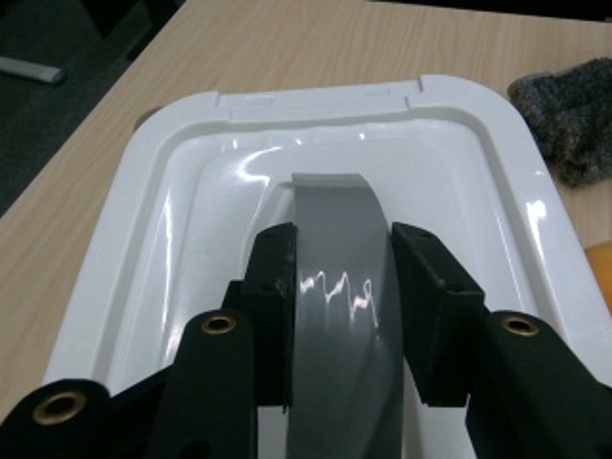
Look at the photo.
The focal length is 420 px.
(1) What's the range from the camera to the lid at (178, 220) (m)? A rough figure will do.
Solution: ~0.19 metres
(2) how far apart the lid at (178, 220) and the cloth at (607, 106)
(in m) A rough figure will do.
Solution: ~0.32 metres
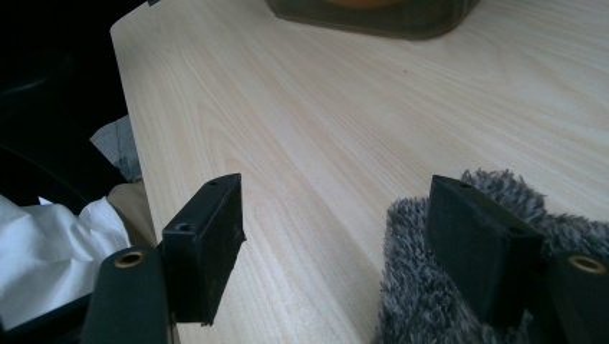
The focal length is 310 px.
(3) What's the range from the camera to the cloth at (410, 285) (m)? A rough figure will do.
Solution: ~0.12 metres
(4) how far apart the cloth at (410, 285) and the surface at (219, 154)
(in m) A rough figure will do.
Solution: ~0.17 metres
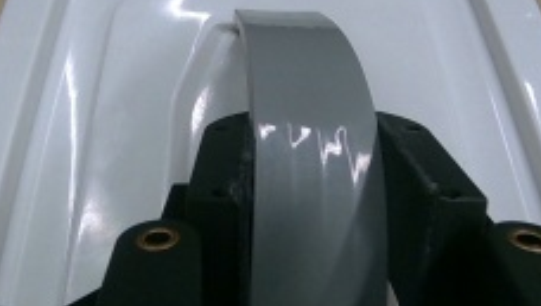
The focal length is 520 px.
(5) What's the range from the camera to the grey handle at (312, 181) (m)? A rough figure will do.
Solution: ~0.09 metres
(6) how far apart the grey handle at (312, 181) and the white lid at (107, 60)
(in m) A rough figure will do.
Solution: ~0.13 metres
